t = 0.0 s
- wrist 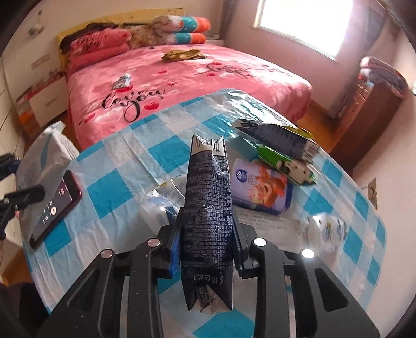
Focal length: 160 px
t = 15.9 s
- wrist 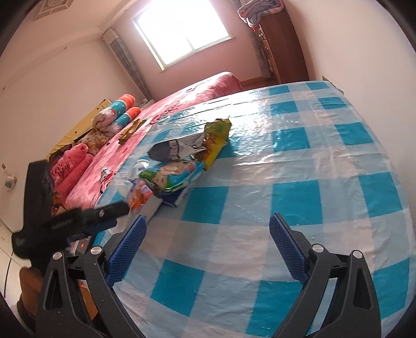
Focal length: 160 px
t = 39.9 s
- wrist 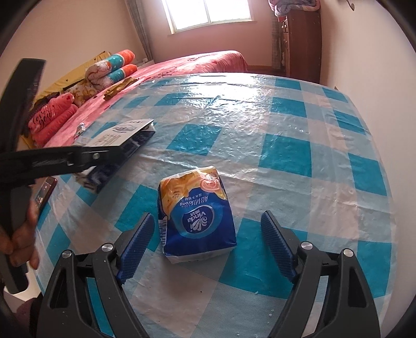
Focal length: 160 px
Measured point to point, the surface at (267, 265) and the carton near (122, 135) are 20.3 cm apart.
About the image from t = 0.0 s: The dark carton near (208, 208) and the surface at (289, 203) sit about 15.5 cm from each other.
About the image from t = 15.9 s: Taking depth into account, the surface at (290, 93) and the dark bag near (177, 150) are 30.8 cm apart.
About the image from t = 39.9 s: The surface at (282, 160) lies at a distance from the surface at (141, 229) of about 14.3 cm.
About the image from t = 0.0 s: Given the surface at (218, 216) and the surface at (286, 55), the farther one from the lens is the surface at (286, 55).
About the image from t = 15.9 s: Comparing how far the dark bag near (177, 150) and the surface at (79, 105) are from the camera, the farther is the surface at (79, 105).
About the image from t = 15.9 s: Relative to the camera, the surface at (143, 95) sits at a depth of 285.1 cm.
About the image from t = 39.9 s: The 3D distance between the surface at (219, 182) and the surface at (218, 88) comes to 24.1 cm.
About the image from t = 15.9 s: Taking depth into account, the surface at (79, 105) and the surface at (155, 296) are 294.7 cm apart.
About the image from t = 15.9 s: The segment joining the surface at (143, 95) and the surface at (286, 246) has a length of 351.5 cm.
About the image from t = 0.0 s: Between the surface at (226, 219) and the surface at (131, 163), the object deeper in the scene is the surface at (131, 163).
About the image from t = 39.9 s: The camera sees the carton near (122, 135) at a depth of 17.4 cm.
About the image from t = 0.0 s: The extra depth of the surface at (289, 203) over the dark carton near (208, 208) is 10.7 cm.
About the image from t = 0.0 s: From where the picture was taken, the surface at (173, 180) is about 18.4 cm away.
